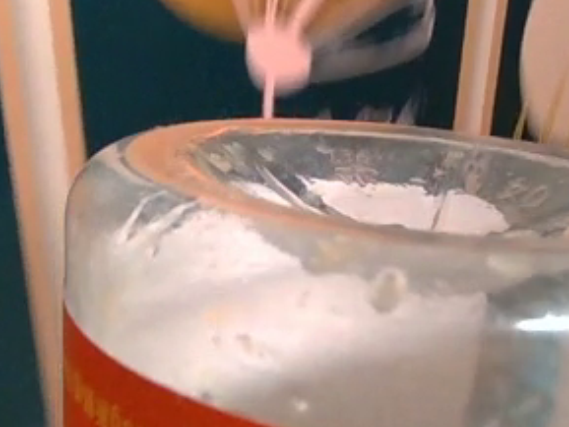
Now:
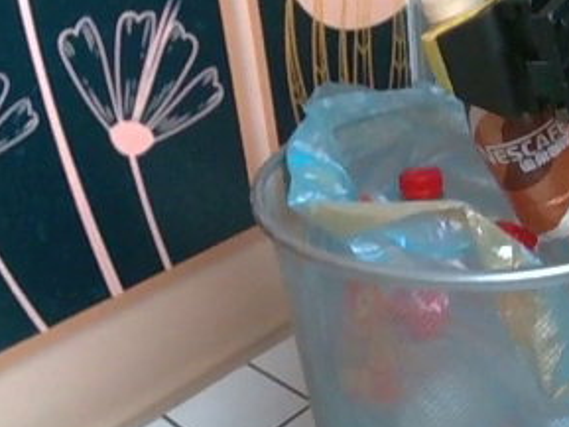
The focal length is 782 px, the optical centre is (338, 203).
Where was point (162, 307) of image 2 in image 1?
hidden
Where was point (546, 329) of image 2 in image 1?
out of view
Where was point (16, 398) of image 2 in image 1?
out of view
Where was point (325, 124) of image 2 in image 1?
out of view
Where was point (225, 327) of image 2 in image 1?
out of view
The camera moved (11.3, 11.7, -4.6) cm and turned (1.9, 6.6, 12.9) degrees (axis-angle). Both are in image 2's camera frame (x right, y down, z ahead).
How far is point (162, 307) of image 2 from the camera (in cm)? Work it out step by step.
Match in image 1: hidden, so can't triangulate
Estimated depth ≈ 73.9 cm
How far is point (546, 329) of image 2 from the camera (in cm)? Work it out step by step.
Match in image 1: out of view, so can't triangulate
Estimated depth ≈ 38.0 cm
